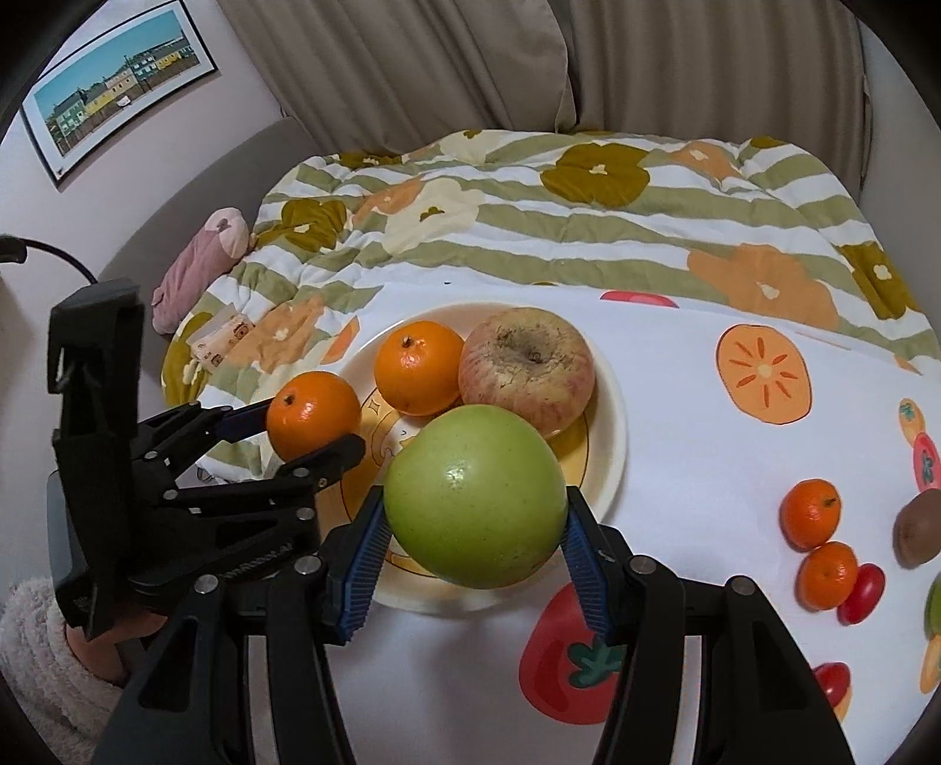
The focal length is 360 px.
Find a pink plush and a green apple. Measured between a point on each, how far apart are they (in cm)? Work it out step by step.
Pink plush: pixel (223, 240), depth ≈ 71.8 cm
Green apple: pixel (475, 492), depth ≈ 9.0 cm
Gap across the image ≈ 79.3 cm
Depth gap = 71.8 − 9.0 = 62.8 cm
Distance = √(gap across the image² + depth gap²) = √(79.3² + 62.8²) = 101.2 cm
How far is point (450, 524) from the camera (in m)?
0.091
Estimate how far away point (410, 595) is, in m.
0.155
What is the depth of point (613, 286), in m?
0.511
